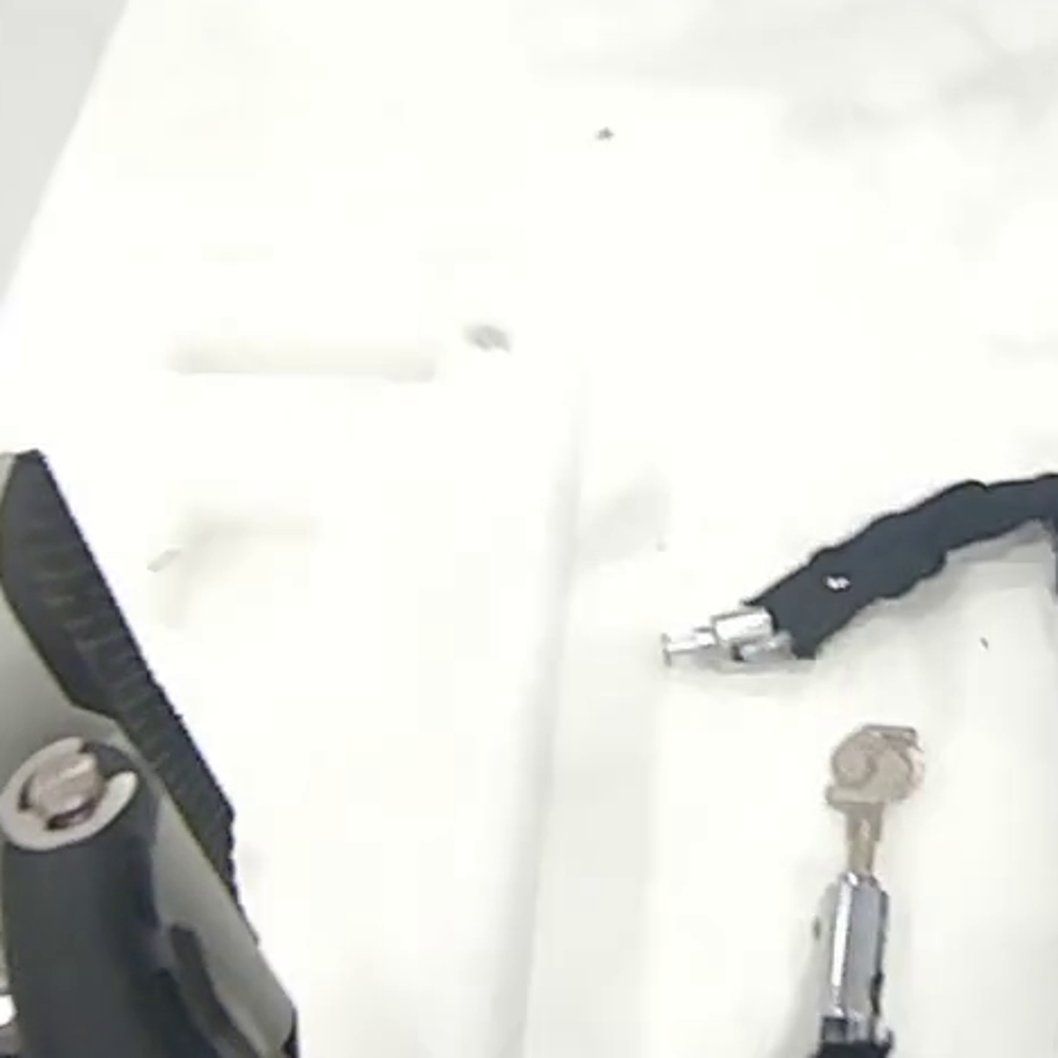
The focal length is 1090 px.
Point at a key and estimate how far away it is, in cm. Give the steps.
Location: (880, 765)
Opposite edges: (872, 726), (872, 876)
Size in the image = 876 - 726 = 150 px
Physical size ≈ 4.4 cm
Depth = focal length × physical size / size in the image = 1090 × 4.4 / 150 = 32.0 cm
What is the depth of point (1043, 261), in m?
0.445
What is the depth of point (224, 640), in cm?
31.7
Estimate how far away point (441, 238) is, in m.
0.448
